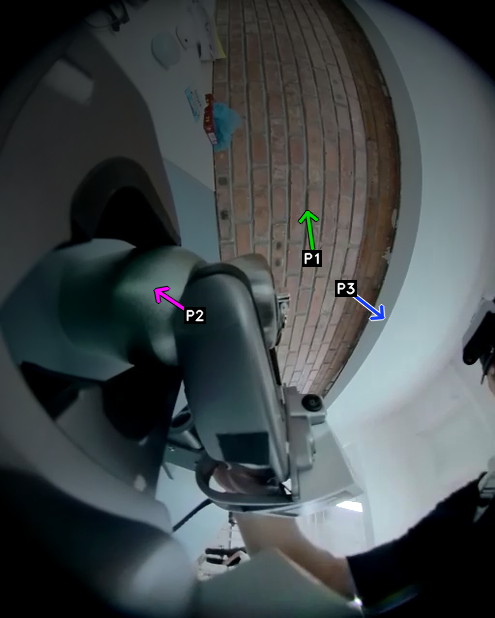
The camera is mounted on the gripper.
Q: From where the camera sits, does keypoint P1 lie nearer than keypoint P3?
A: yes
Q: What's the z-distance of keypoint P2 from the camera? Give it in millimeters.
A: 78 mm
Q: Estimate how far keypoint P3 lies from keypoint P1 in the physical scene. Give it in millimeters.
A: 506 mm
